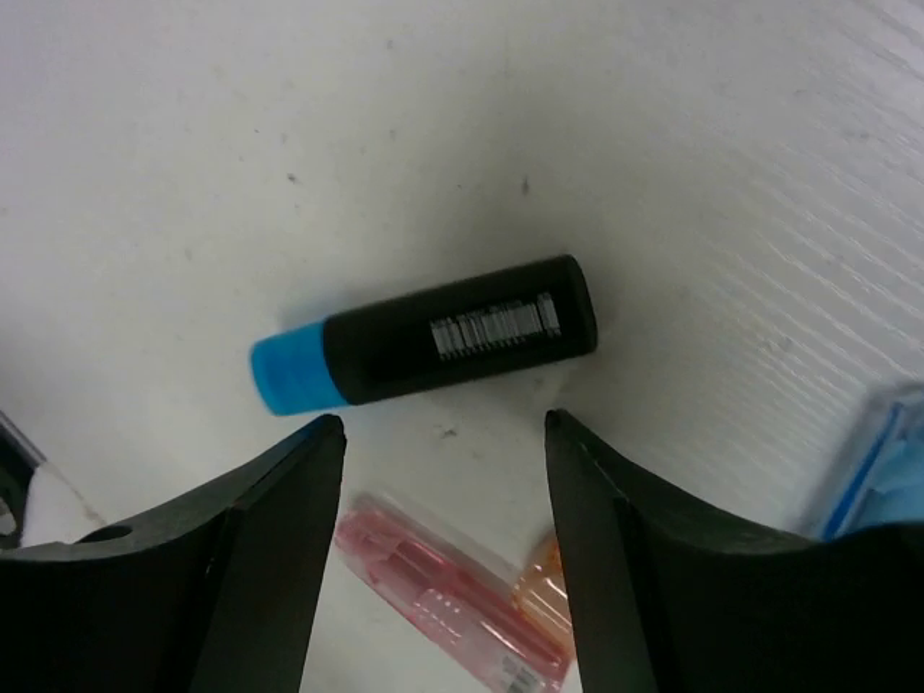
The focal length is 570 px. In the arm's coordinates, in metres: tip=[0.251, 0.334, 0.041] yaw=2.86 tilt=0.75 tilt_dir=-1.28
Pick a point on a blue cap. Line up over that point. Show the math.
Blue cap: pixel (293, 378)
Where the gripper would land: (466, 408)
Gap right in the image ≈ -0.048 m
Gap up in the image ≈ 0.007 m
Image right, in the arm's axes = (cos(yaw), sin(yaw)) = (cos(2.86), sin(2.86)) = (-0.961, 0.278)
Image up, in the arm's axes = (-sin(yaw), cos(yaw)) = (-0.278, -0.961)
Move = gap right · image right + gap up · image up = -0.048 · (-0.961, 0.278) + 0.007 · (-0.278, -0.961) = (0.044, -0.020) m
Target = tip + move = (0.251, 0.334) + (0.044, -0.020) = (0.295, 0.314) m
Distance to move = √(0.044² + (-0.020)²) = 0.048 m
Lined up before moving (within 0.02 m)? 0.048 ≥ 0.02, so no
